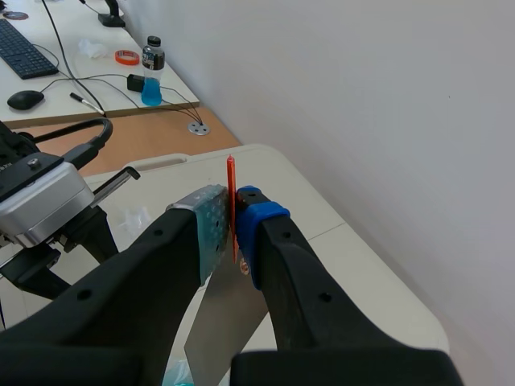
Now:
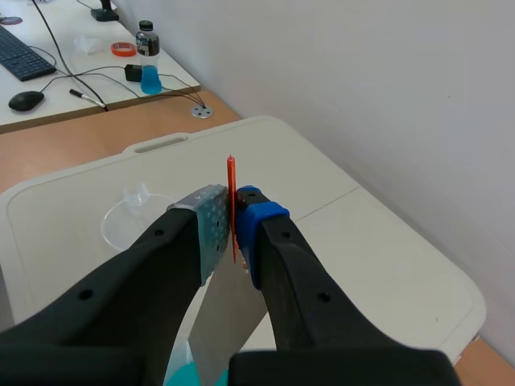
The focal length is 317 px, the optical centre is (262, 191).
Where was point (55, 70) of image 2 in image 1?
[57, 71]
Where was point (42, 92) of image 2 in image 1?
[42, 92]
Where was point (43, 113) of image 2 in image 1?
[41, 114]
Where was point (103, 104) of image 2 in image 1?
[102, 110]
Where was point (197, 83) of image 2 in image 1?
[196, 99]
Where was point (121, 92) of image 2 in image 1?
[122, 100]
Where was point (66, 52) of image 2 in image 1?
[70, 54]
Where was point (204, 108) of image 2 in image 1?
[201, 125]
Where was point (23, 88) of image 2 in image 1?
[24, 87]
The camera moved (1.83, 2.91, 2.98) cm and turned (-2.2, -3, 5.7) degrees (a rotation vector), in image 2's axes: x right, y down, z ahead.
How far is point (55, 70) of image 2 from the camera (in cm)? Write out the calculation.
Match in image 1: (57, 71)
Lens distortion: small
Corrected for the turn = (57, 71) rotated by (2.2, 3, -5.7) degrees = (66, 81)
Parallax in x = 66 - 55 = 11 px
Pixels from centre = 66 - 262 = -196 px
Depth = (focal length · move right - pixels from centre · move ahead) / parallax = (317 · 1.83 - (-196) · 2.98) / 11 = (580.11 - (-584.08)) / 11 = 1164.19 / 11 = 105.8 cm
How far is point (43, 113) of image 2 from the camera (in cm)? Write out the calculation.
Match in image 1: (41, 114)
Lens distortion: small
Corrected for the turn = (41, 114) rotated by (2.2, 3, -5.7) degrees = (56, 125)
Parallax in x = 56 - 43 = 13 px
Pixels from centre = 56 - 262 = -206 px
Depth = (focal length · move right - pixels from centre · move ahead) / parallax = (317 · 1.83 - (-206) · 2.98) / 13 = (580.11 - (-613.88)) / 13 = 1193.99 / 13 = 91.8 cm
